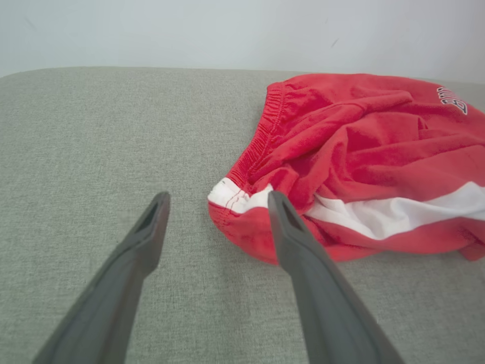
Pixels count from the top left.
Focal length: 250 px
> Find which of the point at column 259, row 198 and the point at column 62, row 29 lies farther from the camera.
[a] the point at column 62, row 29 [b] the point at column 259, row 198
a
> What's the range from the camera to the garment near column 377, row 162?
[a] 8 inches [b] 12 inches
a
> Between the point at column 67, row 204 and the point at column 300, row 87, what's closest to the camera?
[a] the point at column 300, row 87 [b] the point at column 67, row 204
b
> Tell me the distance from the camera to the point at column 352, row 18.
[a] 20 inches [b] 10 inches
a
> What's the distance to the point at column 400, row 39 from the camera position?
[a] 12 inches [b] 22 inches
b
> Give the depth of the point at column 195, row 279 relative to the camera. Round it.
6 inches
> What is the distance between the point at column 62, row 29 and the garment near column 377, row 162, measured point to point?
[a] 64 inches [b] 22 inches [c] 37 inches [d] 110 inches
b
